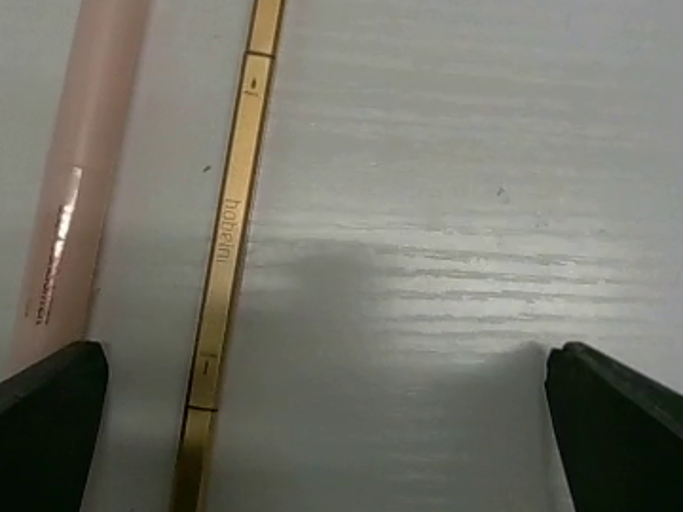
> I want to know how far the surface at (336, 122) is from the camera. No need to be exact. Reply in plain English.
16 cm.
> Could you estimate how far the surface at (600, 152) is from the camera? No need to be exact. Reply in plain English.
Roughly 16 cm.
> Depth of the surface at (498, 247) from the viewer? No need to be exact. Reply in plain English.
It's about 16 cm away.
> The surface at (14, 8) and the surface at (498, 247): distance? No need to be exact. Reply in plain English.
12 cm
